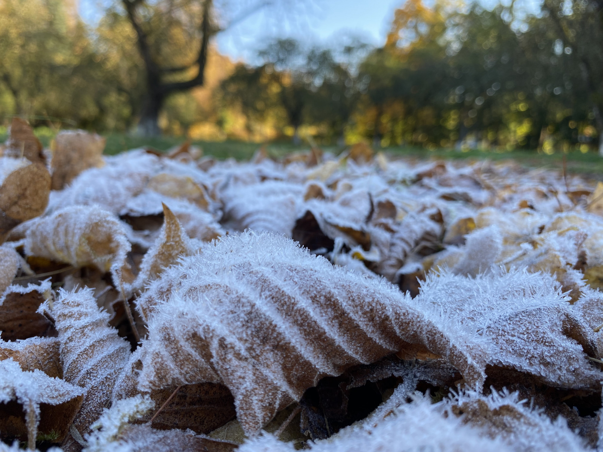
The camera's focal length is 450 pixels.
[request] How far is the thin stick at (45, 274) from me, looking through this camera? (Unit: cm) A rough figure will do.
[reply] 15
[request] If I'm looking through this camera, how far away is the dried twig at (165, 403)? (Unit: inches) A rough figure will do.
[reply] 4
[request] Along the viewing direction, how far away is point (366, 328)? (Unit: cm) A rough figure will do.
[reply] 10
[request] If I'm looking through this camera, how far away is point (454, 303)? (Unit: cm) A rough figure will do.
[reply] 12
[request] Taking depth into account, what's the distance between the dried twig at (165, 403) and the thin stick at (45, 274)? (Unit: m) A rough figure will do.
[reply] 0.07
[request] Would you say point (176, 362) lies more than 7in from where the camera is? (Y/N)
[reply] N
